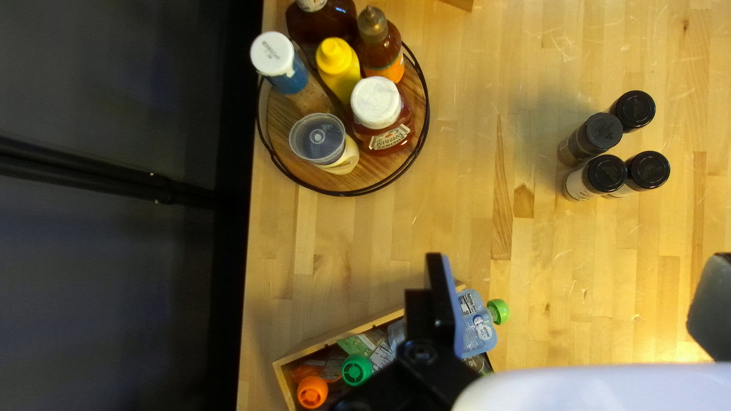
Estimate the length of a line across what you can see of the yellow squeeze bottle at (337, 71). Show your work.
True span ≈ 4.7 cm
Opposite edges: (325, 82), (356, 54)
Span in pixels = √((356 - 325)² + (82 - 54)²) = 42 px
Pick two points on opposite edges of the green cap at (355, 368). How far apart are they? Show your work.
True span ≈ 3.5 cm
Opposite edges: (344, 380), (367, 358)
Span in pixels = √((367 - 344)² + (380 - 358)²) = 32 px
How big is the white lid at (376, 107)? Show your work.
True span ≈ 5.3 cm
Opposite edges: (369, 77), (382, 127)
Span in pixels = √((382 - 369)² + (127 - 77)²) = 52 px
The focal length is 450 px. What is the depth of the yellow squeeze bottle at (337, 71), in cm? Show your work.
Depth = focal length · true span / span in pixels = 450 · 4.7 / 42 = 50.4 cm
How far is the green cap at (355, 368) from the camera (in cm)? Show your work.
Depth = focal length · true span / span in pixels = 450 · 3.5 / 32 = 49.2 cm
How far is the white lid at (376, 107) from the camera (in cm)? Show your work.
Depth = focal length · true span / span in pixels = 450 · 5.3 / 52 = 45.9 cm
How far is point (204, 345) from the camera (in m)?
0.842
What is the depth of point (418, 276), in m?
0.639
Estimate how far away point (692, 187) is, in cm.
60.8
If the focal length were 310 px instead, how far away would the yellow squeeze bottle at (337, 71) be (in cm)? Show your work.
Depth = focal length · true span / span in pixels = 310 · 4.7 / 42 = 34.7 cm
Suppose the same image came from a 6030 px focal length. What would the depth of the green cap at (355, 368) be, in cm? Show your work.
Depth = focal length · true span / span in pixels = 6030 · 3.5 / 32 = 659.5 cm
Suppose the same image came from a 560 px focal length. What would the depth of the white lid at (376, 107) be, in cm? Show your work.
Depth = focal length · true span / span in pixels = 560 · 5.3 / 52 = 57.1 cm
